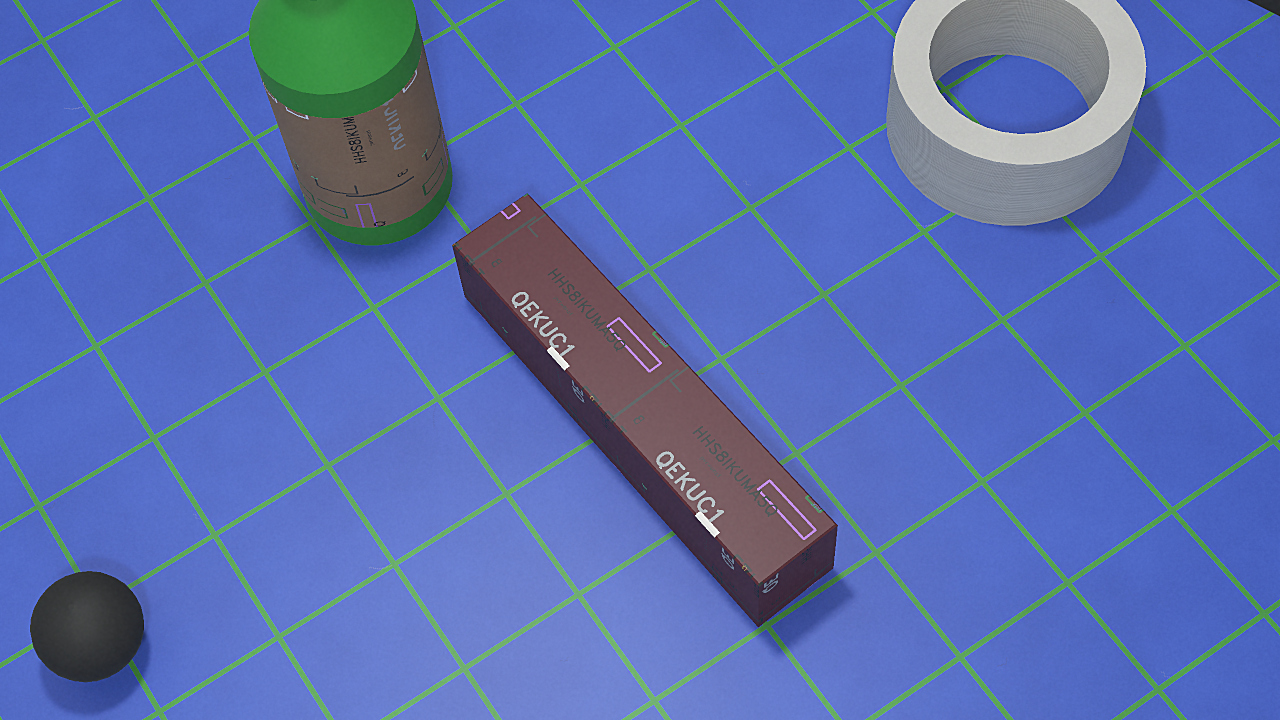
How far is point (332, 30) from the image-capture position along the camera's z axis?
0.778 meters

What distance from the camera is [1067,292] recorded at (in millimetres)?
864

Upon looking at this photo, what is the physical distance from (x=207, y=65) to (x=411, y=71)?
0.172 m

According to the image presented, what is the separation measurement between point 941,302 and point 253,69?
0.334 meters

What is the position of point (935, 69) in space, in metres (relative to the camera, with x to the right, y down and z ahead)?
(0.132, -0.130, 0.907)

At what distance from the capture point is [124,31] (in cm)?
95.2

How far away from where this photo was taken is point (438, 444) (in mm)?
844

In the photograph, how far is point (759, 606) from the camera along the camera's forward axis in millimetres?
780

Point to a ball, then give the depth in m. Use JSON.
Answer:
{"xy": [87, 626], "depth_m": 0.770}

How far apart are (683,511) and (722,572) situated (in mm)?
30

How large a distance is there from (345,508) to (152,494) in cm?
8.1

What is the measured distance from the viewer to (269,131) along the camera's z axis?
0.922m

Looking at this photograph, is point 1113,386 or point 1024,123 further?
point 1024,123

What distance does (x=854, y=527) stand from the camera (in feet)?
2.684

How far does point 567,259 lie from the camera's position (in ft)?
2.725

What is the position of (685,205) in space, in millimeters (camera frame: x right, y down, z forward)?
(20, -68, 893)

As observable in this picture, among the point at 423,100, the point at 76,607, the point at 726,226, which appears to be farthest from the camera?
the point at 726,226

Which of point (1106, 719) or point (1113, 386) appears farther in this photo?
point (1113, 386)
